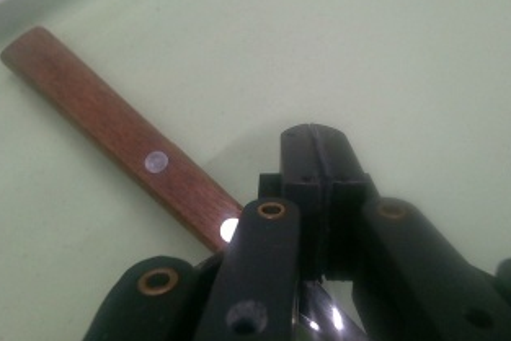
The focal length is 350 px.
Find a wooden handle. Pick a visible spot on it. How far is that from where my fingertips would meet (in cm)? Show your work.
Where the fingertips would meet: pixel (304, 170), depth ≈ 11.2 cm
Wooden handle: pixel (119, 134), depth ≈ 10.4 cm
Forward = object depth - fingertip depth = 10.4 - 11.2 = -0.8 cm
Right of the fingertips ≈ -5.5 cm
Down from the fingertips ≈ -1.1 cm
Straight-line distance = √(forward² + right² + down²) = √((-0.8)² + (-5.5)² + (-1.1)²) = 5.7 cm
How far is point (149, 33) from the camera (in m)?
0.121
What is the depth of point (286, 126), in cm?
11.7
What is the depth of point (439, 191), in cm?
11.6
